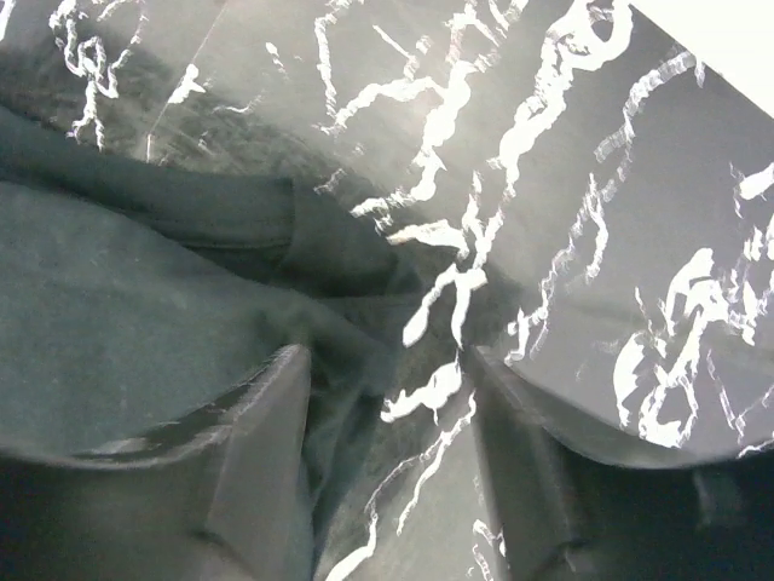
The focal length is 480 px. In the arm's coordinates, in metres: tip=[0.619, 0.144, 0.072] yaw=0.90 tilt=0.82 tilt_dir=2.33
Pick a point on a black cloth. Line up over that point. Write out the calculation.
Black cloth: pixel (105, 339)
Where the gripper would land: (372, 337)
Offset right in the picture ≈ -0.100 m
Offset up in the picture ≈ 0.002 m
Picture right, in the arm's axes = (cos(yaw), sin(yaw)) = (cos(0.90), sin(0.90)) = (0.622, 0.783)
Picture up, in the arm's axes = (-sin(yaw), cos(yaw)) = (-0.783, 0.622)
Move = offset right × picture right + offset up × picture up = -0.100 × (0.622, 0.783) + 0.002 × (-0.783, 0.622) = (-0.064, -0.077) m
Target = tip + move = (0.619, 0.144) + (-0.064, -0.077) = (0.555, 0.067) m
Length of the move = √((-0.064)² + (-0.077)²) = 0.100 m
Already lined up (within 0.02 m)? 0.100 ≥ 0.02, so no
